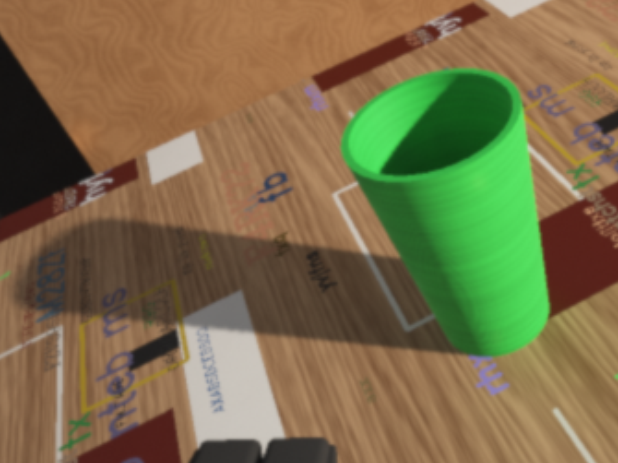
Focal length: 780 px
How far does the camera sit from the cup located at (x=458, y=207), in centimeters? 25.4 centimeters
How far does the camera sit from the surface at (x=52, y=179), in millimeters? 1183 millimeters
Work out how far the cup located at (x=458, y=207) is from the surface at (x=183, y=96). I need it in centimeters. 68.6 centimeters
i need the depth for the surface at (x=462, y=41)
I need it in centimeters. 51.2 centimeters
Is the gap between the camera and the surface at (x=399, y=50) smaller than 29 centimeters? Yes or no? no
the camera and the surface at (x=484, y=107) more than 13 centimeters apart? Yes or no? yes
